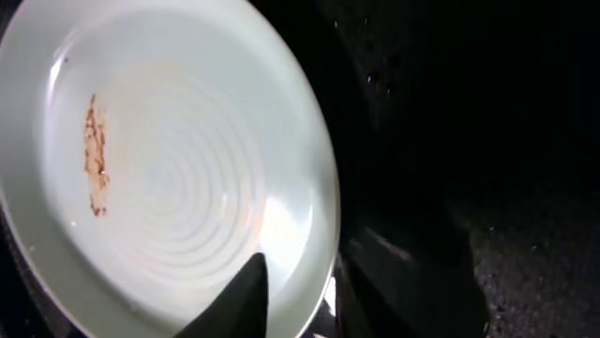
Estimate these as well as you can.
To face the plate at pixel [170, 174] head-on, the hand should translate 2.4 in left and 0.3 in up.
The approach-axis offset between the TCP and the plate is 2.4 in.
